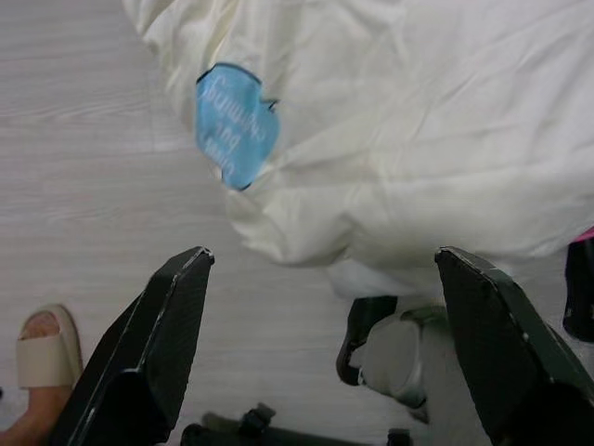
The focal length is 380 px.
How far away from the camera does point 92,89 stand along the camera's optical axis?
2.205ft

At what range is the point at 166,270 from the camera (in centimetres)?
8.8

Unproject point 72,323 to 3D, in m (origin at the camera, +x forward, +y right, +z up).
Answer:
(0.722, -0.443, -0.196)

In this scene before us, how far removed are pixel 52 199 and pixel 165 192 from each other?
0.740ft

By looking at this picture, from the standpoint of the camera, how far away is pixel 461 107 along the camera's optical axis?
13.8cm

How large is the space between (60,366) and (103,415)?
0.791 m

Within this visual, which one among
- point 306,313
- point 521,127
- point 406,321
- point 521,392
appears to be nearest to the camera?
point 521,392

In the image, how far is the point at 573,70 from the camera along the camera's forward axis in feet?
0.424

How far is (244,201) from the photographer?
220 mm

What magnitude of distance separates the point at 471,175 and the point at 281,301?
563 mm

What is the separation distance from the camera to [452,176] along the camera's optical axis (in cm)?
13.7

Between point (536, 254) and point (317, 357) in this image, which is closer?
point (536, 254)

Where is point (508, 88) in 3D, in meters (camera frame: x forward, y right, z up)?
(0.133, 0.072, 0.047)

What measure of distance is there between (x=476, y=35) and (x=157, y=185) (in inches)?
24.66

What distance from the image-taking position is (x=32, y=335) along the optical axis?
702 millimetres

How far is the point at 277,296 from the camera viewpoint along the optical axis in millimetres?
667

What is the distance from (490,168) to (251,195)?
12.7 cm

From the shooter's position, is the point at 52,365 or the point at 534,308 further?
the point at 52,365

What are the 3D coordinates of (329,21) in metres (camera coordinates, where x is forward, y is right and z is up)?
(0.160, 0.012, 0.085)

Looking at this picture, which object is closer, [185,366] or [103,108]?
[185,366]

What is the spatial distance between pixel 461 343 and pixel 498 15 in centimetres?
11.3

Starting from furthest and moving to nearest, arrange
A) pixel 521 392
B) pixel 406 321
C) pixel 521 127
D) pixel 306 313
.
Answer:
1. pixel 306 313
2. pixel 406 321
3. pixel 521 127
4. pixel 521 392

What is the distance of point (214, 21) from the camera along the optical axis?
0.210m
